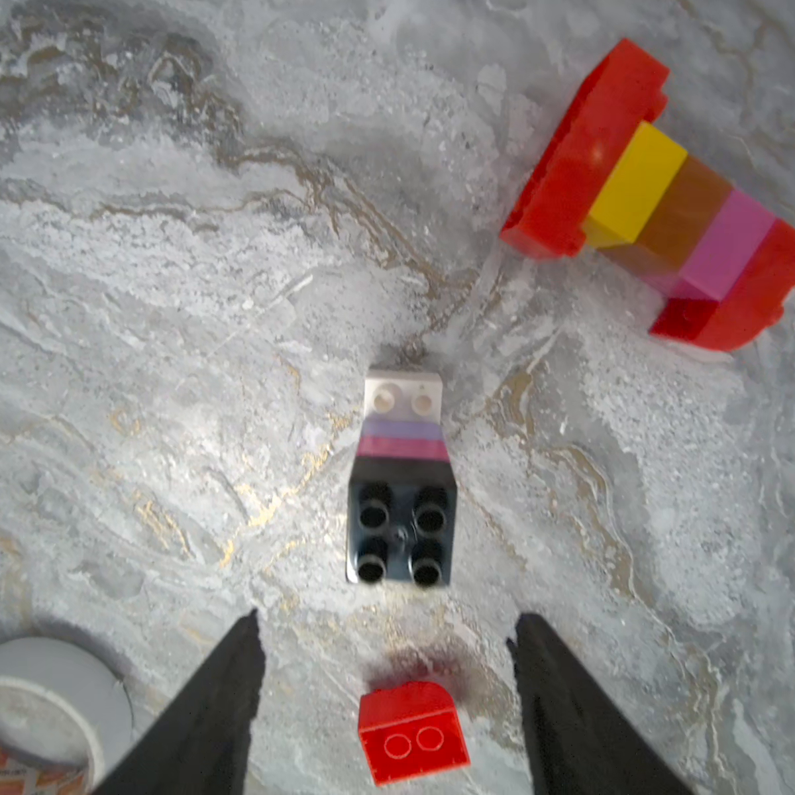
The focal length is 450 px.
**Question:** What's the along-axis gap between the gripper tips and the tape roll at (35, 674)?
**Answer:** 6.7cm

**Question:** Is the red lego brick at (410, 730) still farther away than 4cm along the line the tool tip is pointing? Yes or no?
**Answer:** yes

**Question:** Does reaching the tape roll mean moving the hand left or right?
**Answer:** left

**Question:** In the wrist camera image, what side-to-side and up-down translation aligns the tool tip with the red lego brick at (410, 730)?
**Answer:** right by 0.7cm / down by 14.8cm

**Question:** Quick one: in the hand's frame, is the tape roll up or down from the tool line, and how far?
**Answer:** down by 11.8cm

